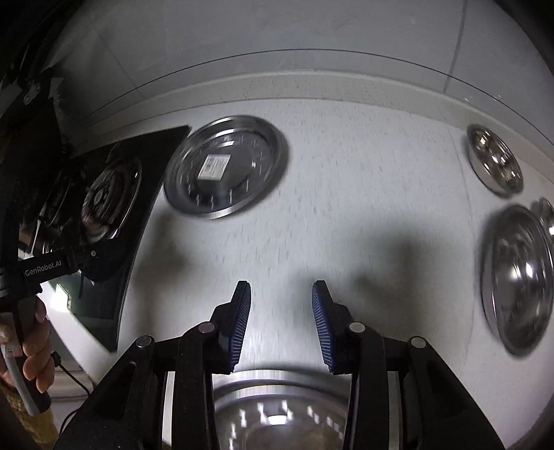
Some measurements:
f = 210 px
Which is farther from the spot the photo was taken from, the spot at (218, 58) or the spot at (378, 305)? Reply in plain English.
The spot at (218, 58) is the more distant one.
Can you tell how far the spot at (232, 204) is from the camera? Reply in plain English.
About 223 mm.
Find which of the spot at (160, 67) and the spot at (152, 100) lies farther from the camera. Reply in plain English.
The spot at (152, 100) is farther.
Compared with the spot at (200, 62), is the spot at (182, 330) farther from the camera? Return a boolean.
False
